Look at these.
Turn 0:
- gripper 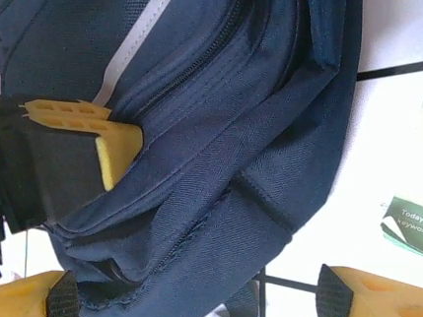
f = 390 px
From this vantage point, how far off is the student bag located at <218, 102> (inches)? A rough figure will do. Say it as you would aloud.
Seven inches
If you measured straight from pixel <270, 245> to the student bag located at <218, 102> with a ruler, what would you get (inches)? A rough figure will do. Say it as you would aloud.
Three inches
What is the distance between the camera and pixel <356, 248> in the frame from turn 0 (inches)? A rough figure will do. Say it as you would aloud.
Seven inches
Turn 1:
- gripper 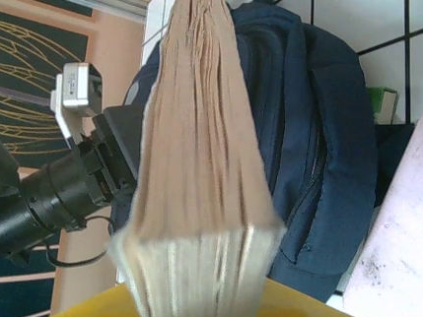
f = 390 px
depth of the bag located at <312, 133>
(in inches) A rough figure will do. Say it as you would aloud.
Eleven inches
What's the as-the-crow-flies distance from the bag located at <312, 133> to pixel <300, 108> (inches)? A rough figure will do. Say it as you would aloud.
One inch
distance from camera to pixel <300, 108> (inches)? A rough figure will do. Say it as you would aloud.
Eleven inches
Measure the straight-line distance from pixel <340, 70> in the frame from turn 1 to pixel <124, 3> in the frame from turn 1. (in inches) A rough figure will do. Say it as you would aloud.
Twenty-eight inches
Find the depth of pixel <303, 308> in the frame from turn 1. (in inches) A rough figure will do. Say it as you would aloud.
Three inches
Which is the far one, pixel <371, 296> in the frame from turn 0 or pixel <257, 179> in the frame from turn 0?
Pixel <257, 179> in the frame from turn 0
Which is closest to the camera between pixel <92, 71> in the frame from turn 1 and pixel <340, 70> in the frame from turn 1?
Pixel <340, 70> in the frame from turn 1
